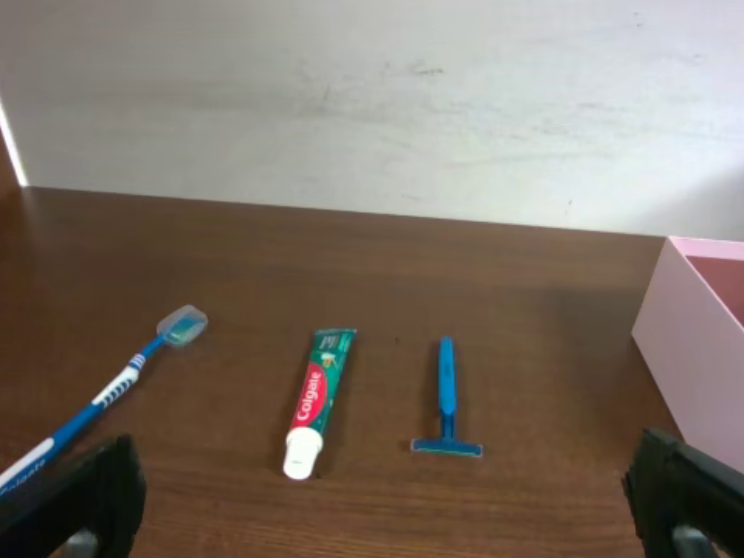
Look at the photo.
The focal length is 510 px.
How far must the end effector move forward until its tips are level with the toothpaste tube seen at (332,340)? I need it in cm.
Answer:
about 25.0cm
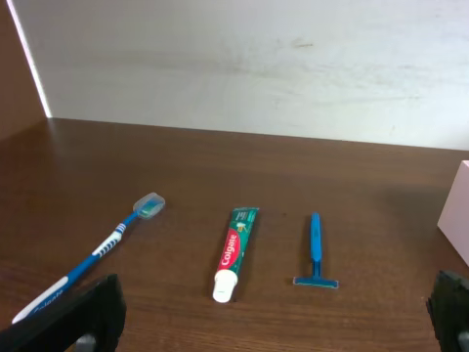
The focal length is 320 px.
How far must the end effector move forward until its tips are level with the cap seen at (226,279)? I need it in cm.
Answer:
about 14.5cm
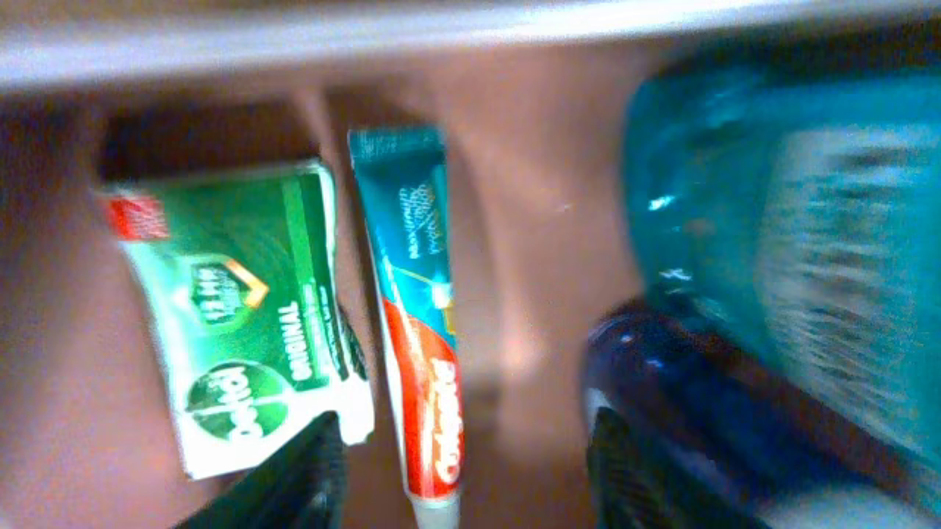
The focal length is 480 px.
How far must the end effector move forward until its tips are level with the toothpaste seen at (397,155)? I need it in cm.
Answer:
about 6.7cm
